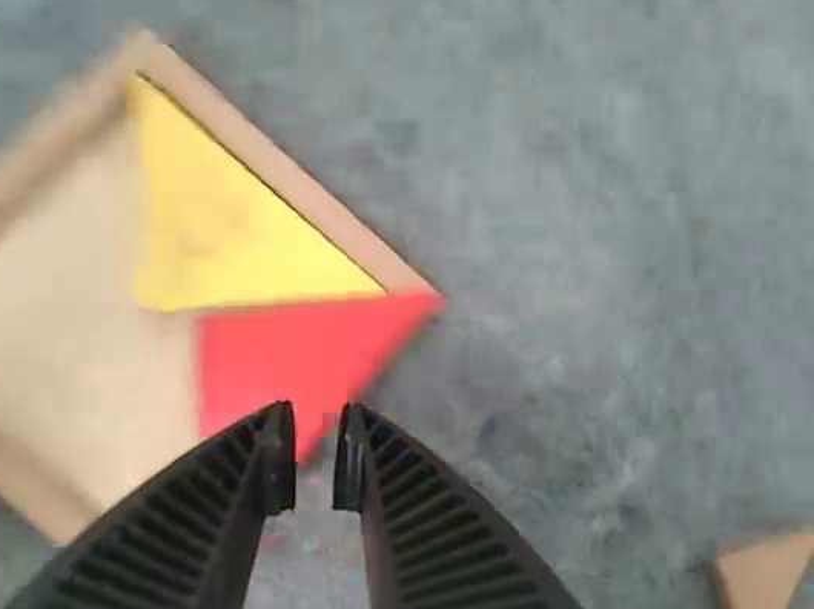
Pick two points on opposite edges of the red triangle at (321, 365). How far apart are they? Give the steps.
Physical span ≈ 3.7 cm
Opposite edges: (316, 302), (327, 429)
Apparent span = √((327 − 316)² + (429 − 302)²) = 127 px
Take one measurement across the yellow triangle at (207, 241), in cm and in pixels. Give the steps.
Physical span ≈ 5.0 cm
Opposite edges: (149, 307), (261, 181)
Apparent span = √((261 − 149)² + (307 − 181)²) = 169 px
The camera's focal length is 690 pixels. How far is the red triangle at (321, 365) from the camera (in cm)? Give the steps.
Distance = focal length × physical span ÷ apparent span = 690 × 3.7 ÷ 127 = 20.1 cm
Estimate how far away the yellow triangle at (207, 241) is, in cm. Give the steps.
Distance = focal length × physical span ÷ apparent span = 690 × 5.0 ÷ 169 = 20.4 cm
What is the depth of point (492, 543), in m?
0.091
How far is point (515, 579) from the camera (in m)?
0.085
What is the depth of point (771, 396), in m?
0.216
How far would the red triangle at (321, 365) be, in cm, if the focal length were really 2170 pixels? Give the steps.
Distance = focal length × physical span ÷ apparent span = 2170 × 3.7 ÷ 127 = 63.2 cm
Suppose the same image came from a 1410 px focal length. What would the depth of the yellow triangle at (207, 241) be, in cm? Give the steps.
Distance = focal length × physical span ÷ apparent span = 1410 × 5.0 ÷ 169 = 41.7 cm
